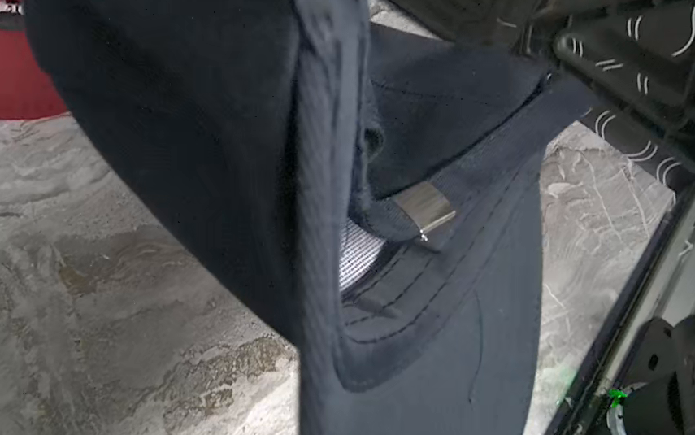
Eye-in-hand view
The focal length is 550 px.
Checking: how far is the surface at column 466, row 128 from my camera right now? 0.203 m.
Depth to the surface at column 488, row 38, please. 0.593 m.
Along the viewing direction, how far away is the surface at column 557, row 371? 0.452 m.
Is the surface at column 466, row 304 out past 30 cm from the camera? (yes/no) No.
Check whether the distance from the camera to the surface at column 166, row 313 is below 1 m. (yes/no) Yes.
